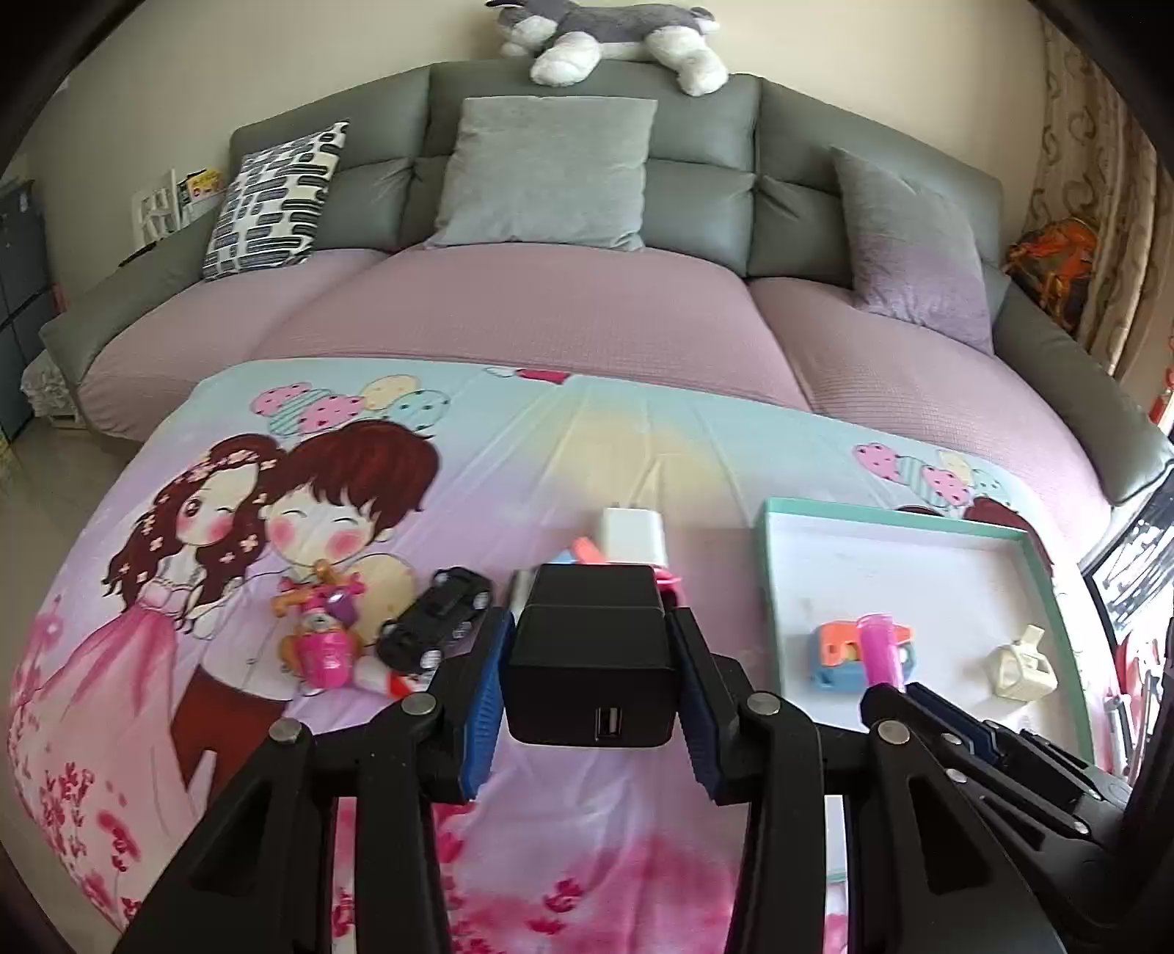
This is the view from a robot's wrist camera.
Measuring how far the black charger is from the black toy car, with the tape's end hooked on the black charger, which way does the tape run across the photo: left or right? left
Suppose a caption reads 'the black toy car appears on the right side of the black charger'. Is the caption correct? no
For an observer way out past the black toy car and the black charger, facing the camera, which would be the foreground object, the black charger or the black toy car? the black toy car
